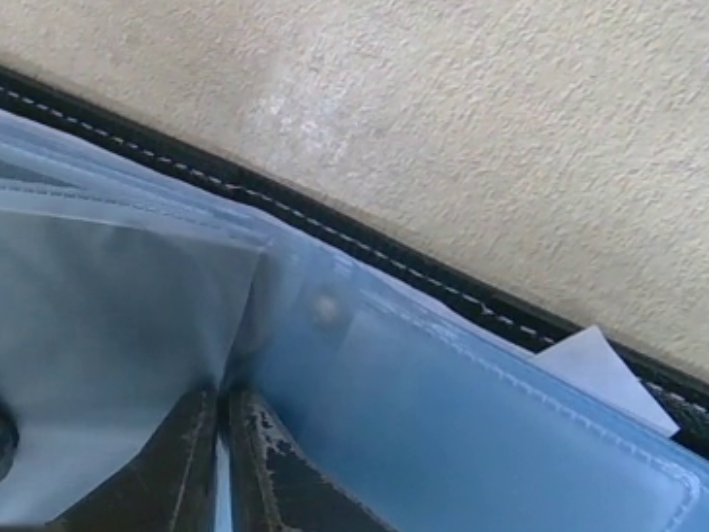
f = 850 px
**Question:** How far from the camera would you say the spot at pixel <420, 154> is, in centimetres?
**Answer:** roughly 13 cm

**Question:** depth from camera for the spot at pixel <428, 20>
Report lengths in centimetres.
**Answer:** roughly 12 cm

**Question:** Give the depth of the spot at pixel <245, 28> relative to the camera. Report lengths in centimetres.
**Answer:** roughly 13 cm

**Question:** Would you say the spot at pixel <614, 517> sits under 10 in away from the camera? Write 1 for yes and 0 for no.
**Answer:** 1

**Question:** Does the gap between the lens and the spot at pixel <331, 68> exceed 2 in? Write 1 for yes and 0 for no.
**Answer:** 1

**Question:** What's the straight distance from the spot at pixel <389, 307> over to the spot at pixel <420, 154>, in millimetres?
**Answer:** roughly 24 mm

